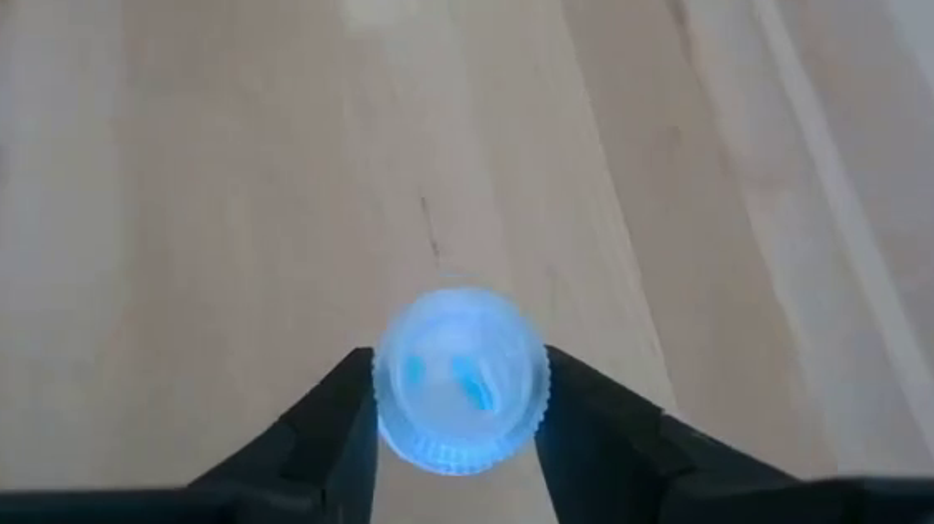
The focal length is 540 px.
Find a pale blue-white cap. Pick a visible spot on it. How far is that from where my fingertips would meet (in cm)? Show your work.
Where the fingertips would meet: at (461, 369), depth ≈ 10.9 cm
Pale blue-white cap: at (458, 360), depth ≈ 9.1 cm
Forward = object depth - fingertip depth = 9.1 - 10.9 = -1.8 cm
Right of the fingertips ≈ -0.2 cm
Down from the fingertips ≈ -0.5 cm
Straight-line distance = √(forward² + right² + down²) = √((-1.8)² + (-0.2)² + (-0.5)²) = 1.9 cm
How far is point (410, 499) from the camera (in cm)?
17.9
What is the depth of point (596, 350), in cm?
19.2
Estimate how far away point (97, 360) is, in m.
0.192
